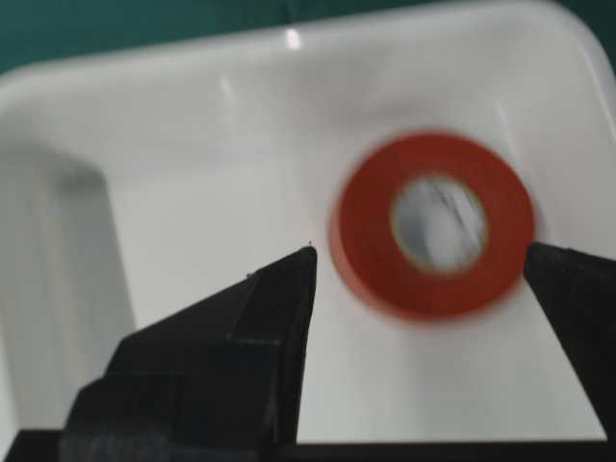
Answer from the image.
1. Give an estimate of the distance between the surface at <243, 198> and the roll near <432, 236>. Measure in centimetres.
7.2 cm
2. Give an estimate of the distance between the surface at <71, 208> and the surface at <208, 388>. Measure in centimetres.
16.5 cm
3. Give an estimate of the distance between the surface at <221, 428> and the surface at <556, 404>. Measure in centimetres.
20.1 cm
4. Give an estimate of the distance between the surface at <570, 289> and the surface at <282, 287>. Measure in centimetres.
7.3 cm
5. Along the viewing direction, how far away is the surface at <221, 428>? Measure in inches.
3.0 in
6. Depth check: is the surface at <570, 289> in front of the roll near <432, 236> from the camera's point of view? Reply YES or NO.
YES
